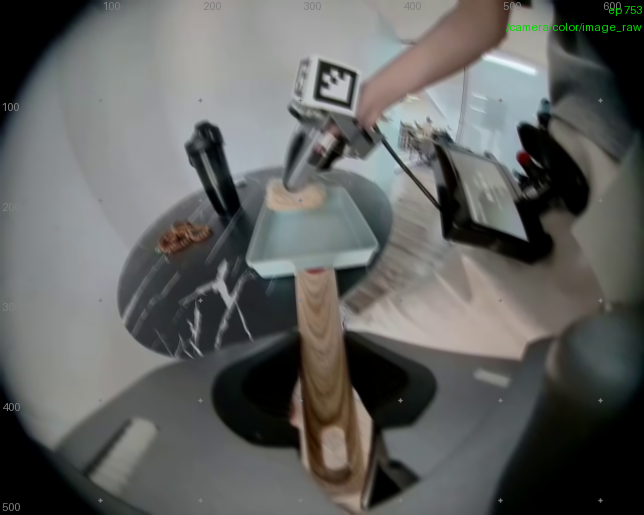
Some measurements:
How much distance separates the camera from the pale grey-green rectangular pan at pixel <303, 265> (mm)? 185 mm
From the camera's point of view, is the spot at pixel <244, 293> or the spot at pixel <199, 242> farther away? the spot at pixel <199, 242>
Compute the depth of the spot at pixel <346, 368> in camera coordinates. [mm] 85 mm
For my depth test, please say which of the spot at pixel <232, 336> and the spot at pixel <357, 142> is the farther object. the spot at pixel <357, 142>
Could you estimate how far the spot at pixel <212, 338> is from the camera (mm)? 140 mm
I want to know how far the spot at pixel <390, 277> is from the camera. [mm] 1045 mm
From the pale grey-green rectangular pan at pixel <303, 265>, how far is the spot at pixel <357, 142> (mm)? 205 mm
